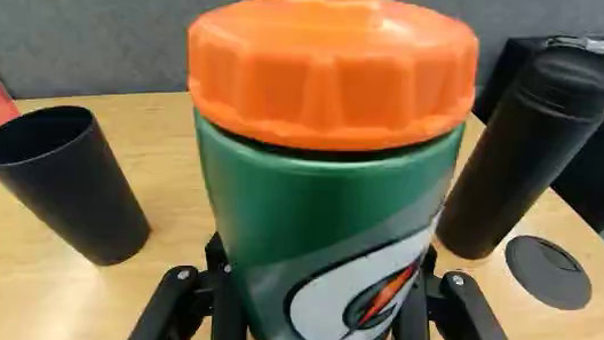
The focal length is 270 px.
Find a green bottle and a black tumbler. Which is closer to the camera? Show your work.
Green bottle: at (314, 188), depth: about 5.3 cm
Black tumbler: at (52, 156), depth: about 20.6 cm
Depths: 5.3 < 20.6
Closer: green bottle
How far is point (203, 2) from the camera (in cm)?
55.2
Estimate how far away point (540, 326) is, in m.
0.276
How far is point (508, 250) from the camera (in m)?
0.344
